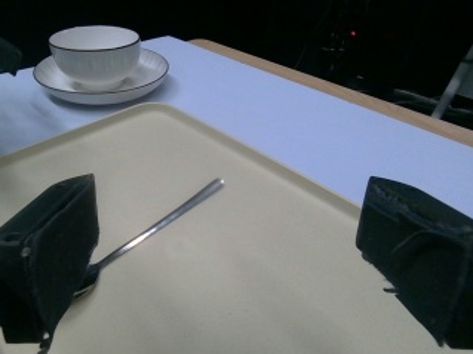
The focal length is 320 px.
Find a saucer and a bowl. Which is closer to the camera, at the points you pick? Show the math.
Saucer: at (154, 62), depth ≈ 47.8 cm
Bowl: at (97, 51), depth ≈ 37.6 cm
Comparison: 37.6 < 47.8
Closer: bowl
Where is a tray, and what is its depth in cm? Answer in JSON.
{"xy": [251, 282], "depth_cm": 22.4}
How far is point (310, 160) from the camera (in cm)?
34.2
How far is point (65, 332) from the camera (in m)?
0.192
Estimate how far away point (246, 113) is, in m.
0.419
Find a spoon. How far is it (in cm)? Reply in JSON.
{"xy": [215, 184], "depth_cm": 30.3}
